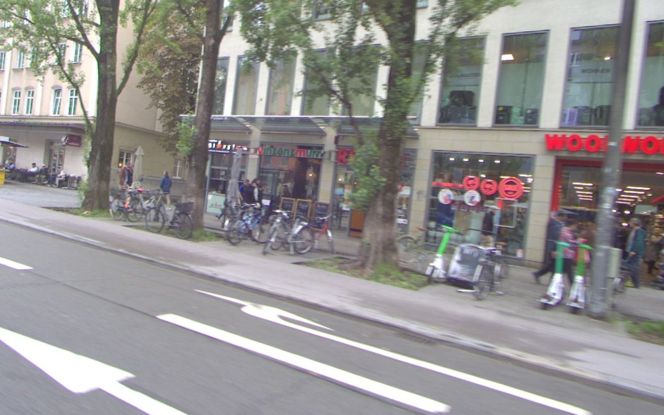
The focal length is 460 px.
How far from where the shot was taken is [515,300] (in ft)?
30.0

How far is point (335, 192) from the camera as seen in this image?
18.6m

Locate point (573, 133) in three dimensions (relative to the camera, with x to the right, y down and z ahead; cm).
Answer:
(730, -217, 1479)

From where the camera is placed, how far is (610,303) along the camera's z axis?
839cm

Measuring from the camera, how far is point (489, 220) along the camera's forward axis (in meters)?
14.3

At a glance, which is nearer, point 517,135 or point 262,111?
point 517,135

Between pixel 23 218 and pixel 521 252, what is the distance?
48.4 feet

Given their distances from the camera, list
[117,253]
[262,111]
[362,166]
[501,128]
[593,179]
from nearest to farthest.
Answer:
[117,253], [362,166], [501,128], [593,179], [262,111]

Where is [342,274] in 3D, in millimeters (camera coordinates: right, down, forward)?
(198, 1299, 9456)

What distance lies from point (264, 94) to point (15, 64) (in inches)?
888

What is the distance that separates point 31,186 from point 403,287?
77.5ft

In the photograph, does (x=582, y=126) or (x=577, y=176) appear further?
(x=577, y=176)

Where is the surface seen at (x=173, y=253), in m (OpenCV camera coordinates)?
(-3.32, 0.93, 9.48)

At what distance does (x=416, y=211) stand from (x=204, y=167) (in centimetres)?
782

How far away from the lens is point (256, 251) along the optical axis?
1124 centimetres

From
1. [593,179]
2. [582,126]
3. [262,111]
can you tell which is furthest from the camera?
[262,111]

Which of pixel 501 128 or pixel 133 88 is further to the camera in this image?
pixel 133 88

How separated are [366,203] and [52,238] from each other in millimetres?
6974

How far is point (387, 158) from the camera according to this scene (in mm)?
10392

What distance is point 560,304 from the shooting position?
8999 mm

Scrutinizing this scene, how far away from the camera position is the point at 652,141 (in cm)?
1391

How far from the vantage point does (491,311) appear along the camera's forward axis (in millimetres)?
7840

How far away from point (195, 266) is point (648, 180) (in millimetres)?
15802
